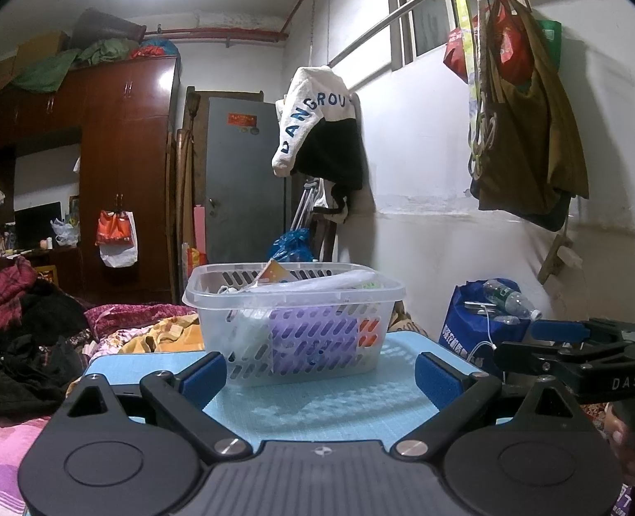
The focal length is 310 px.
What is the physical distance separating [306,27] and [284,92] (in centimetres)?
76.4

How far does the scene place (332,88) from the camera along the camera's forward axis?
4.771 feet

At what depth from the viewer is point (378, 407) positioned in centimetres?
33.3

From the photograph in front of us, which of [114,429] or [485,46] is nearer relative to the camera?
[114,429]

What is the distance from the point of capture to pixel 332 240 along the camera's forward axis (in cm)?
185.1

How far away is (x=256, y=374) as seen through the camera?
361mm

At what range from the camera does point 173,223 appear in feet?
7.942

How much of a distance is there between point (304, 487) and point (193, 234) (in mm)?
2845

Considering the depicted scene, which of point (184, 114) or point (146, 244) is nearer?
point (146, 244)

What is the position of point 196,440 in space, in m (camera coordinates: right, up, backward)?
(-0.028, -0.041, -0.057)

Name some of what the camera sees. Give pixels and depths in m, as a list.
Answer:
- bench [320, 399]: 0.346 m
- filled basket [293, 319]: 0.358 m

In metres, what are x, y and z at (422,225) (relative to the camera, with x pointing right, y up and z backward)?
(0.405, 0.130, -1.136)

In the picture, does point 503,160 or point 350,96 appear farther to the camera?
point 350,96

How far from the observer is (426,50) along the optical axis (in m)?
1.093

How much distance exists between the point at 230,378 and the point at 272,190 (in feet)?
8.618

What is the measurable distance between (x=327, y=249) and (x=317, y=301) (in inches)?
59.62

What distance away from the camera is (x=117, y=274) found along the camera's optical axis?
2108mm

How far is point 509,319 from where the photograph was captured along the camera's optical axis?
65.4 centimetres
